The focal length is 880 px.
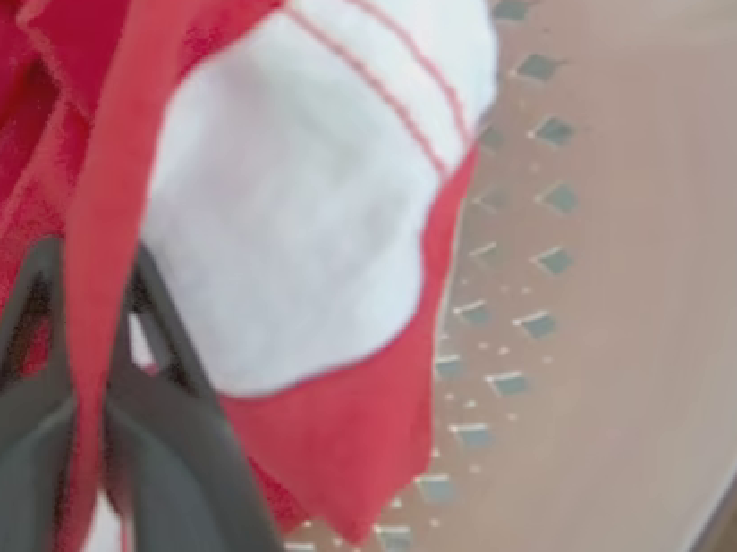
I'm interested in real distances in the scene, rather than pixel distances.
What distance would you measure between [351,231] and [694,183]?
0.091m

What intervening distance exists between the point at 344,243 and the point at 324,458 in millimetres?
29

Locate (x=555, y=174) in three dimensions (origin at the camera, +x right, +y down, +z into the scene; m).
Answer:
(0.035, -0.020, 0.190)

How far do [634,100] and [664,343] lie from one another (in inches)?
1.68

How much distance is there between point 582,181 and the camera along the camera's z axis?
0.609ft

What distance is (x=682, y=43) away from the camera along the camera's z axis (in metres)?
0.165

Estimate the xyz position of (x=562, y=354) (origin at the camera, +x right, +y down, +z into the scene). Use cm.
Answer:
(3.4, 1.4, 18.4)

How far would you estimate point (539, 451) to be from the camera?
174mm

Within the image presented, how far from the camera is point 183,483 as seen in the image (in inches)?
2.83

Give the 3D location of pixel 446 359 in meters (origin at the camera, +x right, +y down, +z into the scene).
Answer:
(0.015, 0.017, 0.199)

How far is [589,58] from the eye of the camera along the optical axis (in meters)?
0.176

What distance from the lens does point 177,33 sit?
0.082 meters

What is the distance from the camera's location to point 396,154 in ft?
0.314

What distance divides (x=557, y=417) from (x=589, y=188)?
0.043 metres

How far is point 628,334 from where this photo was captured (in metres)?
0.177

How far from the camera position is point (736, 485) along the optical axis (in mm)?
152
